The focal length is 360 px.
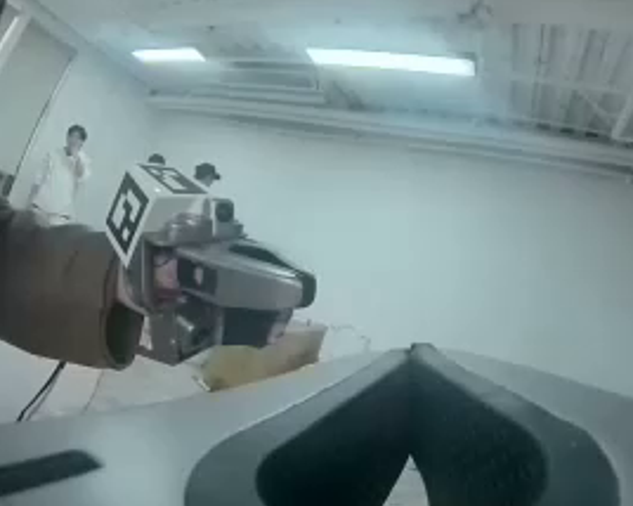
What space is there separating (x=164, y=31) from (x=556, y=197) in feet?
13.89

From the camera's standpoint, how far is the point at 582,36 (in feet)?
4.91

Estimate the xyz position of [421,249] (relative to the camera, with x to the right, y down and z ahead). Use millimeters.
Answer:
(916, -13, 3077)

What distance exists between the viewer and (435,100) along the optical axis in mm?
2862

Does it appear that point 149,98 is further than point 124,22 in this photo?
Yes

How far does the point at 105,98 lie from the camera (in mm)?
4378

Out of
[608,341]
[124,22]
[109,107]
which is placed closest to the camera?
[608,341]

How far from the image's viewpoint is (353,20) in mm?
2003

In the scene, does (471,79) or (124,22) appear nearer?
(471,79)

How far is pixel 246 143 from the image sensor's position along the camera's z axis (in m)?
4.18

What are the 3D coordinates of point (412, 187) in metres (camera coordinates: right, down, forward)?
(0.877, -0.592, 3.191)

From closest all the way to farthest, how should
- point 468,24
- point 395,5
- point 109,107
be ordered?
1. point 468,24
2. point 395,5
3. point 109,107

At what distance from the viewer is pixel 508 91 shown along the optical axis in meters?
2.32

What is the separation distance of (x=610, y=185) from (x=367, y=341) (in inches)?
99.54

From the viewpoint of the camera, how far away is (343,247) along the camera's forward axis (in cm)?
340.9

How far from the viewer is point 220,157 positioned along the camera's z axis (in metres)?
4.33

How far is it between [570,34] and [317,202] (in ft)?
8.87

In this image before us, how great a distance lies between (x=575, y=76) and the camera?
6.108 feet

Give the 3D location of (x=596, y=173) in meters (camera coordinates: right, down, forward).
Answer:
(2.376, -0.595, 2.388)

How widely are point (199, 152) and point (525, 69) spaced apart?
3.91m

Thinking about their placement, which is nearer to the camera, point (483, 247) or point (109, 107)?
point (483, 247)

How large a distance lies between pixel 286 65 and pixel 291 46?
227 mm

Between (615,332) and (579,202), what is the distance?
3.772 feet
